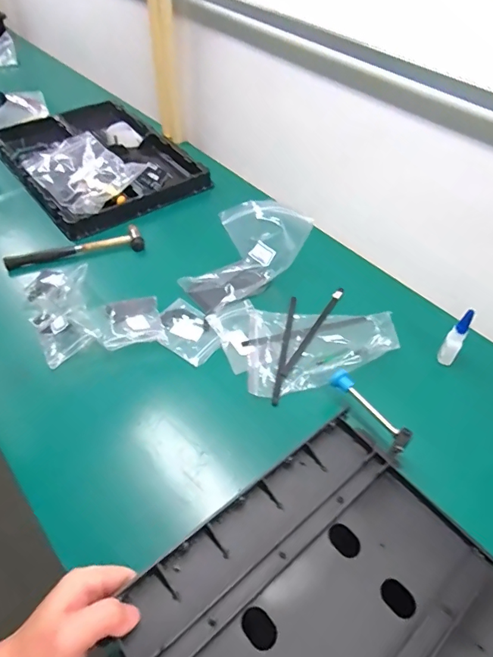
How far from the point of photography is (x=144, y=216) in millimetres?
972

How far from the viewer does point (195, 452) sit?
1.995 ft

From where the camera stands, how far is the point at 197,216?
1.052 meters

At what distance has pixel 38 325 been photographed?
73.7cm

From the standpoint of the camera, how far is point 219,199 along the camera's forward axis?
3.467 ft

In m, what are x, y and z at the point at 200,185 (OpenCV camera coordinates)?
(-0.103, -0.323, 1.015)

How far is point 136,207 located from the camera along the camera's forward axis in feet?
3.123

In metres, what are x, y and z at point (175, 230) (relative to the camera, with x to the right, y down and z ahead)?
(-0.165, -0.228, 1.041)

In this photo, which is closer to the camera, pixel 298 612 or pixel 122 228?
pixel 298 612

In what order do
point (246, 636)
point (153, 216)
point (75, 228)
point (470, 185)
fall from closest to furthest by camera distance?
point (246, 636), point (470, 185), point (75, 228), point (153, 216)

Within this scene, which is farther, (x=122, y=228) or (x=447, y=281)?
(x=122, y=228)

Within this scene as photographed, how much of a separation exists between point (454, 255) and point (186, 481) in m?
0.580

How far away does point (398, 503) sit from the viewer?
0.466 m

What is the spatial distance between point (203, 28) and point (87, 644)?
3.491 ft

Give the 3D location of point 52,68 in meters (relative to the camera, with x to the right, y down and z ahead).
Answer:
(-0.684, -0.920, 1.589)

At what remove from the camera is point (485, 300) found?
76.6 centimetres

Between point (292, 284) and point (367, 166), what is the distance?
254 millimetres

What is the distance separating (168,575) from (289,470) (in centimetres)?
15.8

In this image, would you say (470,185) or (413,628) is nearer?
(413,628)

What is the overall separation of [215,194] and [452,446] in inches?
28.41

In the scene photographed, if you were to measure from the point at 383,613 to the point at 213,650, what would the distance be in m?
0.155

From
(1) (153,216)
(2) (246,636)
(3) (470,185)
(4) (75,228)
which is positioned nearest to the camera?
(2) (246,636)

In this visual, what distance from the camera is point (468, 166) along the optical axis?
2.357 ft
